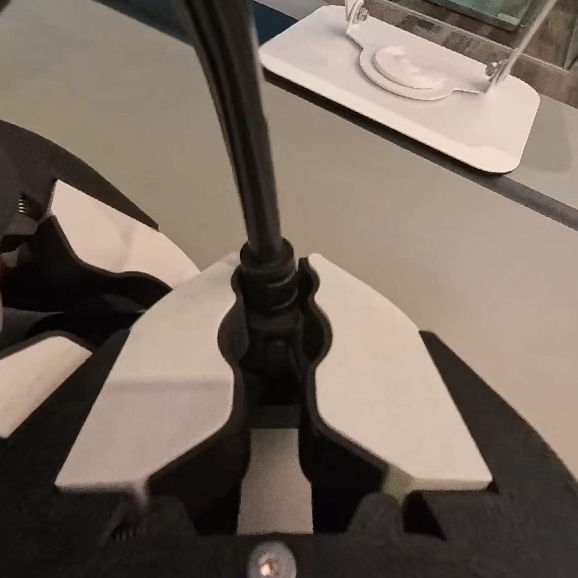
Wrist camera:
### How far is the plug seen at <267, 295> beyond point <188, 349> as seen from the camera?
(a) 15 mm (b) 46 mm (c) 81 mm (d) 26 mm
(d) 26 mm

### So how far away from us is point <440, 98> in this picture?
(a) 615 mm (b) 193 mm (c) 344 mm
(c) 344 mm

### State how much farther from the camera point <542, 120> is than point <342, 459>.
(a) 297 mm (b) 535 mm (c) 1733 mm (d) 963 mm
(a) 297 mm

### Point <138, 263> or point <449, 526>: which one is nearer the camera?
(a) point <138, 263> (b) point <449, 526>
(b) point <449, 526>

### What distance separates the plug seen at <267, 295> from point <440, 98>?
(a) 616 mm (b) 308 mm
(b) 308 mm

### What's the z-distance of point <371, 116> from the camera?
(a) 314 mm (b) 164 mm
(a) 314 mm

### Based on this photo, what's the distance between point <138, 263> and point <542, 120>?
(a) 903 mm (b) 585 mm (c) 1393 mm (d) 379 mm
(d) 379 mm

